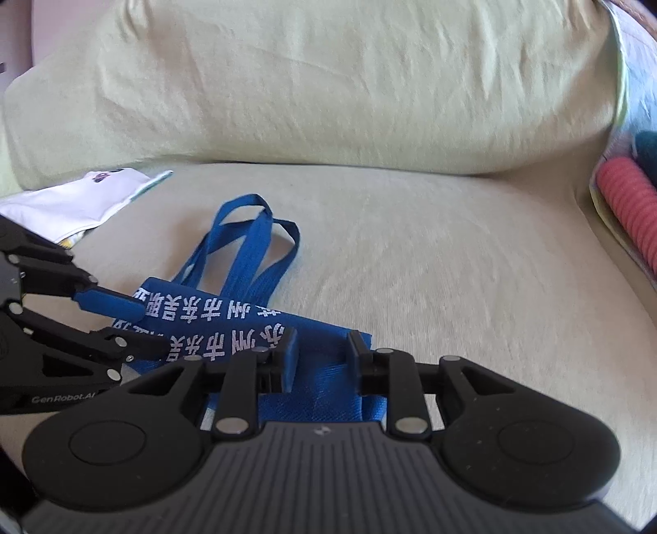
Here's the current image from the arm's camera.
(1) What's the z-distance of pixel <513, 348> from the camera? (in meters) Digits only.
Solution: 0.194
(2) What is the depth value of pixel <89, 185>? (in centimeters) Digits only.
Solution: 46.8
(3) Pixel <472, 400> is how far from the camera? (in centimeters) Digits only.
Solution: 6.1
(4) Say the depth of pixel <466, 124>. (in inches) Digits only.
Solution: 16.5
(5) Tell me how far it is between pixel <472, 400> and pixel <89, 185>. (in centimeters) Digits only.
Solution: 66.9
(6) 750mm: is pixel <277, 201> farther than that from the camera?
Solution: No
